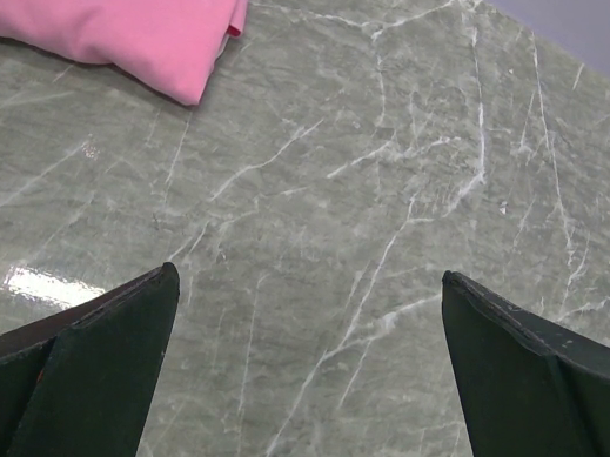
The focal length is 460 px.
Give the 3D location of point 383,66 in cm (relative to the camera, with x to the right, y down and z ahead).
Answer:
(8.0, -16.5, 46.2)

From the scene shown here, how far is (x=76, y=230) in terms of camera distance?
1.013ft

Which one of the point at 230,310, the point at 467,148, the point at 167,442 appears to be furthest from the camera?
the point at 467,148

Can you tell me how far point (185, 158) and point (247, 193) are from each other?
0.176 feet

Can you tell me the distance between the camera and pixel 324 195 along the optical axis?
15.28 inches

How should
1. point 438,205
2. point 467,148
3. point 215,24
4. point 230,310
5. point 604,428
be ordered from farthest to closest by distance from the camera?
point 467,148
point 438,205
point 215,24
point 230,310
point 604,428

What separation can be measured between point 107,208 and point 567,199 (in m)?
0.471

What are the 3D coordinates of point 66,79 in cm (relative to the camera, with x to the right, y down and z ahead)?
(-17.3, -10.8, 33.8)

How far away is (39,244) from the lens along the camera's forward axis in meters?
0.298

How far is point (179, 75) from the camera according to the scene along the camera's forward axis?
334 millimetres

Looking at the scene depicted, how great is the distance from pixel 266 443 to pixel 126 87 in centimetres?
27.8

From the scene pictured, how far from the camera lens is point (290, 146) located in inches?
15.39

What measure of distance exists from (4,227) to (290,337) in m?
0.201

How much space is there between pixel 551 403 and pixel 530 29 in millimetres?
642

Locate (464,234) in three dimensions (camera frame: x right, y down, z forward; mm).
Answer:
(153, 6, 432)

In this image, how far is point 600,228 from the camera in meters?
0.511

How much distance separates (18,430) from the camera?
7.6 centimetres

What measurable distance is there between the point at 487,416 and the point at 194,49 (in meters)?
0.317

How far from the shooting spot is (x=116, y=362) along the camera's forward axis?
110 millimetres

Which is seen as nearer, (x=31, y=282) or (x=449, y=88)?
(x=31, y=282)

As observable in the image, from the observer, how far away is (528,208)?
0.476 metres

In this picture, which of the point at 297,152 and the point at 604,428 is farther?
the point at 297,152

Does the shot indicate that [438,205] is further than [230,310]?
Yes
